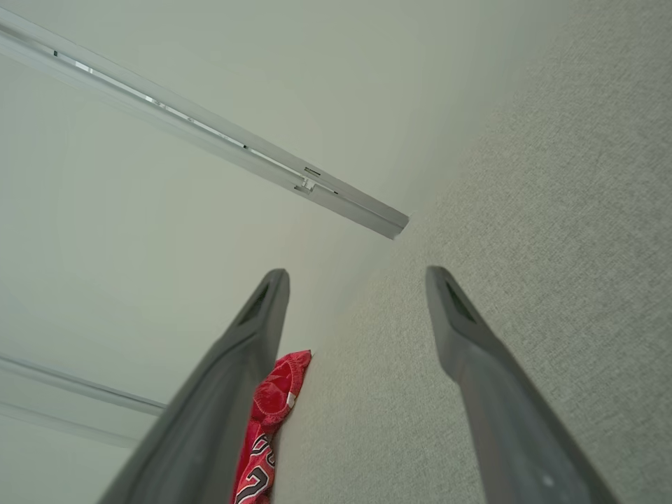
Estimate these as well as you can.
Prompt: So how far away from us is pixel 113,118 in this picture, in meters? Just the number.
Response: 0.680

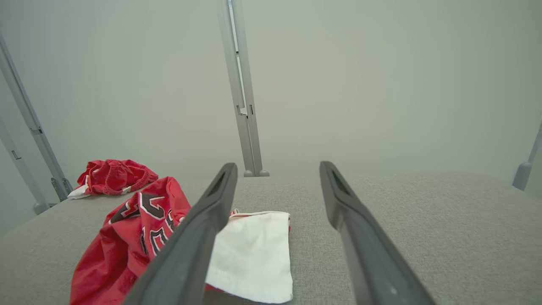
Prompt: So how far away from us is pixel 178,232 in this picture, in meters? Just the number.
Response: 0.070

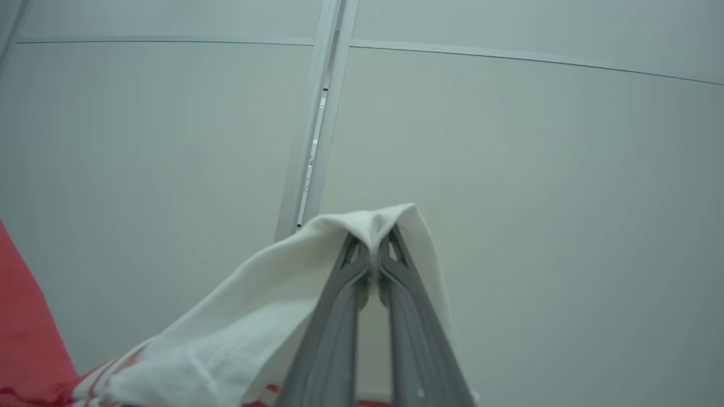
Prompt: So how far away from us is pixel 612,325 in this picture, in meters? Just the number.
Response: 0.484

